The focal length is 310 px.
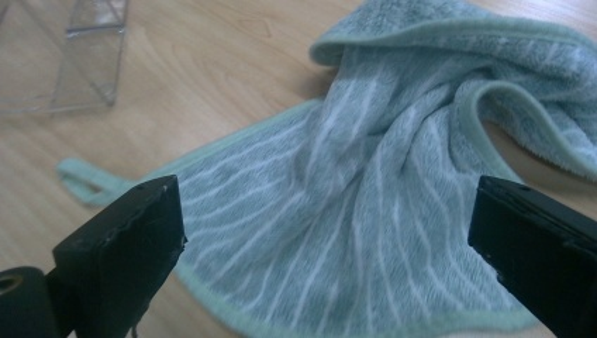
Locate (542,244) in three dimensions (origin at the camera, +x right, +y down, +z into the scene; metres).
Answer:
(0.051, 0.016, 0.064)

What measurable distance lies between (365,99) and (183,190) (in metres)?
0.122

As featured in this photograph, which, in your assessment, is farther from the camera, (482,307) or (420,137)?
(420,137)

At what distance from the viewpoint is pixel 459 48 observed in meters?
0.174

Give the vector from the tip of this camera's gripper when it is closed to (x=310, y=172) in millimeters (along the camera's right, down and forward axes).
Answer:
(-1, -4, 71)

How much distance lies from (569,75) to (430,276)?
133 millimetres

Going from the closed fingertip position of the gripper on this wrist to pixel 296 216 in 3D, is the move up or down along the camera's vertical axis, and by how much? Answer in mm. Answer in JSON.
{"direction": "down", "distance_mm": 21}

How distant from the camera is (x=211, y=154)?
192mm

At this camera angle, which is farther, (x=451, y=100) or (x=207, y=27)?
(x=207, y=27)

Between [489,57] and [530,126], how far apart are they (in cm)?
4.8

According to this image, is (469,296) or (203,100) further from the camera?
(203,100)

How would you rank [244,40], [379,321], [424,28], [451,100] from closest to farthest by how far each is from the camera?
1. [379,321]
2. [424,28]
3. [451,100]
4. [244,40]

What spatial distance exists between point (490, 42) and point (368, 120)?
0.077 m

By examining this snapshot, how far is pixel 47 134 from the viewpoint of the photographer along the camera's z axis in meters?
0.197

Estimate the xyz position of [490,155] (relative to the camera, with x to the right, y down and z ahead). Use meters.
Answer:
(0.112, -0.007, 0.176)

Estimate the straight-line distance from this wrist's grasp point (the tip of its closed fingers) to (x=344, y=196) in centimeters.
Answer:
7.1

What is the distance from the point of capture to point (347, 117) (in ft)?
0.607

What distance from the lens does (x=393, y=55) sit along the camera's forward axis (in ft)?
0.609

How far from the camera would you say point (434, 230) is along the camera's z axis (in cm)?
17.2

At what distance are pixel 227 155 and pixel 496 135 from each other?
6.88 inches

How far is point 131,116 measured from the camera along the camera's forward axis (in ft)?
0.668

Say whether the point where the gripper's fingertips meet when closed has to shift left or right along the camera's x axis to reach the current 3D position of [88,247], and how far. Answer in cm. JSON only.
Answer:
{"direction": "left", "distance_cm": 4.8}

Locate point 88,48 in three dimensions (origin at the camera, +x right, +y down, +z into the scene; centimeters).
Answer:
(-15.9, -9.1, 23.0)

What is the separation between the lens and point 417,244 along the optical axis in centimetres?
16.8

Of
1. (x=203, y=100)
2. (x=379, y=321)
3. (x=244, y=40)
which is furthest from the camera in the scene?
(x=244, y=40)

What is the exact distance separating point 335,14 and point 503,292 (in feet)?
0.740

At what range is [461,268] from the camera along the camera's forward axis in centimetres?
16.3
